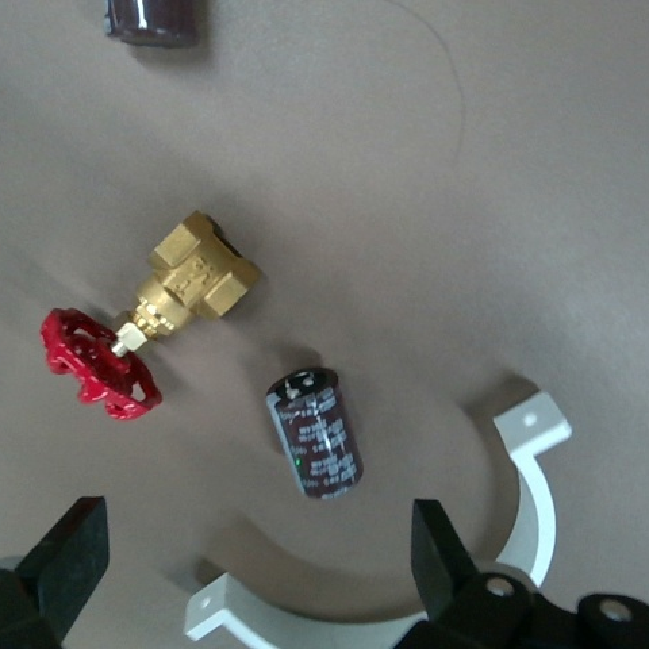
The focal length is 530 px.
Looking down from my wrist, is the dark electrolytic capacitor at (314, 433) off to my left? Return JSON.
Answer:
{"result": false}
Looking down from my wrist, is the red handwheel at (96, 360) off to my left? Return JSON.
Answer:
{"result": true}
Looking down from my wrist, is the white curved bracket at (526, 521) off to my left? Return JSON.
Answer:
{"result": false}
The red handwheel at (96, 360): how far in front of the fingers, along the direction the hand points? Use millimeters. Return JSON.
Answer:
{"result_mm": 26}
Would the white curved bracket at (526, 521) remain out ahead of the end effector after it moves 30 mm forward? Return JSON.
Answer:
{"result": true}
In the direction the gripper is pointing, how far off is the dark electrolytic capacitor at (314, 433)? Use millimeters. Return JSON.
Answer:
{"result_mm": 40}
